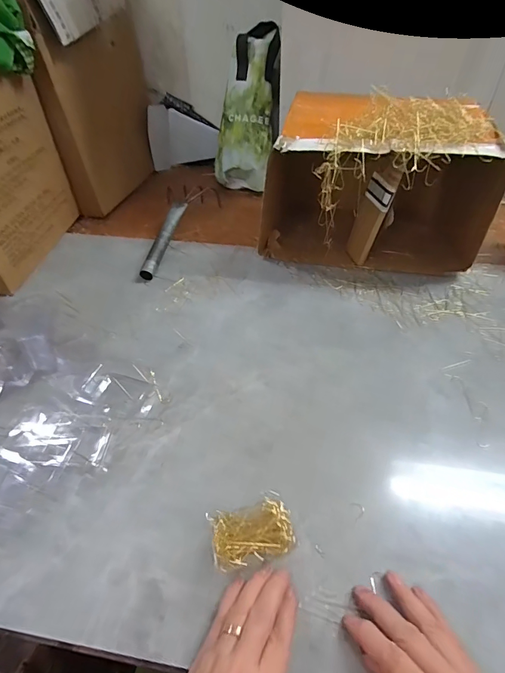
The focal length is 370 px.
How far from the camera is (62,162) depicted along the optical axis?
0.74 metres

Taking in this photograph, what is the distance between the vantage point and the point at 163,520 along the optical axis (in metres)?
0.37

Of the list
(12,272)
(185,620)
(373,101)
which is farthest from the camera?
(12,272)

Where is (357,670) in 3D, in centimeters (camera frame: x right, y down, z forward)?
(8.2, 25.9, 29.0)

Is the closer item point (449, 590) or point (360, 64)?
point (449, 590)

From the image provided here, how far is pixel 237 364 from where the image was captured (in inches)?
20.27

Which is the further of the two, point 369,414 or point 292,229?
point 292,229

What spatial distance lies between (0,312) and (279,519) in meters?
0.50

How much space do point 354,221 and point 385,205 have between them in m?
0.08

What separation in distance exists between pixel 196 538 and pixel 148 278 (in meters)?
0.43

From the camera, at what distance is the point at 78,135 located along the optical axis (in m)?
0.73

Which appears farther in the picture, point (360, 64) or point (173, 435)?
point (360, 64)

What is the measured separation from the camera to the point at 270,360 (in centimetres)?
51.6

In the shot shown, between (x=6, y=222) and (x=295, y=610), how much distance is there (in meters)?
0.67

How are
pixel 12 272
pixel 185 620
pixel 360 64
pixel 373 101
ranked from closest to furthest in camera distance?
pixel 185 620, pixel 373 101, pixel 12 272, pixel 360 64

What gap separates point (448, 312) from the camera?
0.58 meters

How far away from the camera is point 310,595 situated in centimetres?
32.3

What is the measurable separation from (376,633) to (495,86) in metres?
1.06

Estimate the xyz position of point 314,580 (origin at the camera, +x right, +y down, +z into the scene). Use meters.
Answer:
(0.055, 0.217, 0.332)

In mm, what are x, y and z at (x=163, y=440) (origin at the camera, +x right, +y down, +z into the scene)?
(-103, 121, 435)

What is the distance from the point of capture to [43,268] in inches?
26.37

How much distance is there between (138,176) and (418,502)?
90.5 cm

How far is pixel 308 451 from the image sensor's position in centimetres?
42.3
